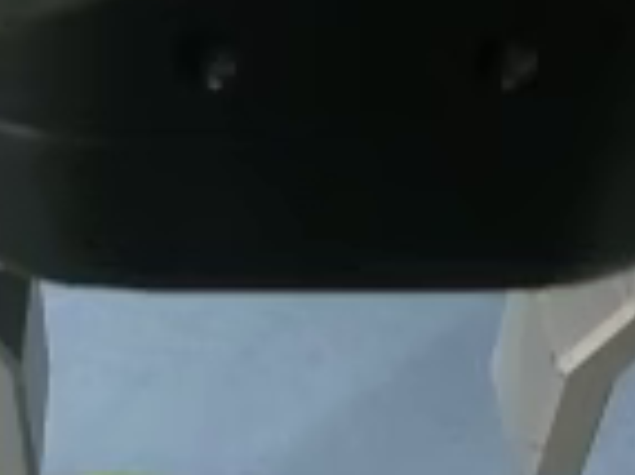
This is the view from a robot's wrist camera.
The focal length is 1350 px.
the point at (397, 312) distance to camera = 88.4 cm
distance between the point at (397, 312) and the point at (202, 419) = 18.4 cm
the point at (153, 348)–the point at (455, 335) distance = 20.2 cm
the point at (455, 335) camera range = 88.0 cm
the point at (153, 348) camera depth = 80.2 cm
